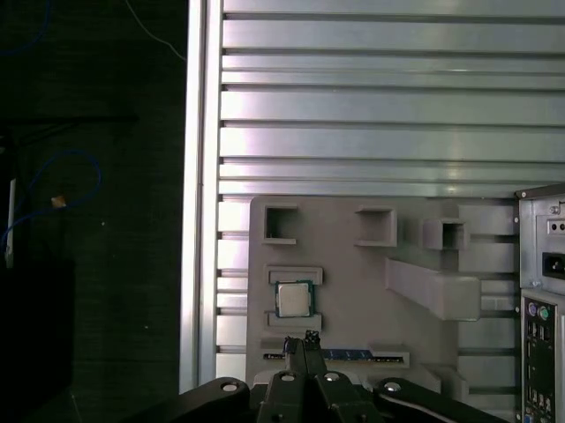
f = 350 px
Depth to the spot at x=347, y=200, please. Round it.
Looks like 0.36 m.
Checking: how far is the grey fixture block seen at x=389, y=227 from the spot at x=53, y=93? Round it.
About 1.38 m.
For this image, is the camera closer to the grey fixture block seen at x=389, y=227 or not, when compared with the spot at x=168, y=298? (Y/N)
Y
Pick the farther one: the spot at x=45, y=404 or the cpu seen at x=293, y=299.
The more distant is the spot at x=45, y=404.
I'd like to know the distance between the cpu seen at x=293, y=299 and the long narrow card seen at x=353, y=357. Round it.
Roughly 0.08 m.
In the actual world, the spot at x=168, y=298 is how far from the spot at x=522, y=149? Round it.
About 1.13 m apart.
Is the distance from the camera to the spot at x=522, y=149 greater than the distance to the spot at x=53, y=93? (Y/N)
N
